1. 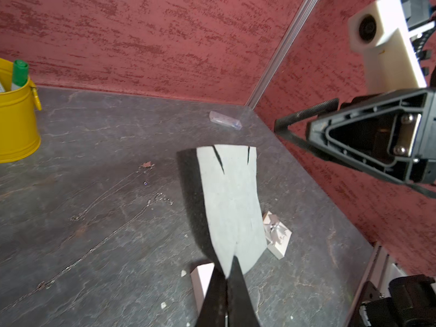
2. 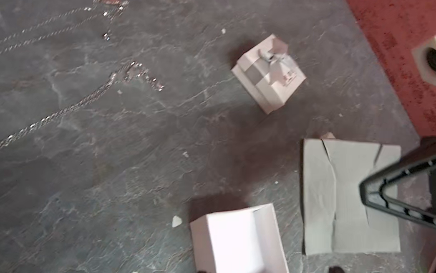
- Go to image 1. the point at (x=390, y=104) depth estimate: 12.8 cm
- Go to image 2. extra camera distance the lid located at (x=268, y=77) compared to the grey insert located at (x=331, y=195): 15.2 cm
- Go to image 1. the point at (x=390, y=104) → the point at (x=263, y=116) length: 79.9 cm
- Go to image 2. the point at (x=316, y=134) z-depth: 39.9 cm
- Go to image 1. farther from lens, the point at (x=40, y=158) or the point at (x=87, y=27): the point at (x=87, y=27)
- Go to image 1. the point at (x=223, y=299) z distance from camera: 6.9 cm
